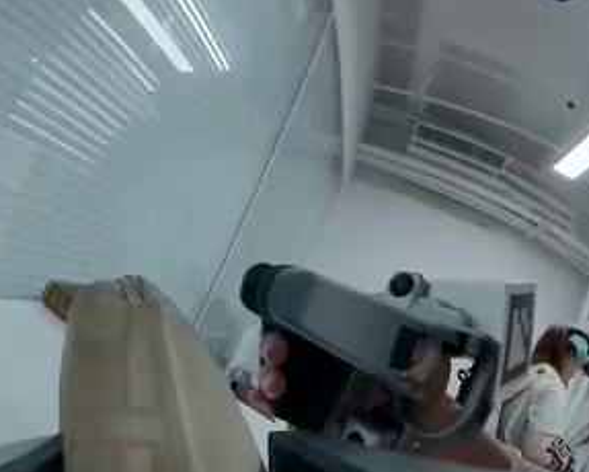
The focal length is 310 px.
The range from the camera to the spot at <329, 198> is 304 cm.
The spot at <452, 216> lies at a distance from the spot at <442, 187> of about 49 cm.
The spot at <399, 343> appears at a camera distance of 14 cm.
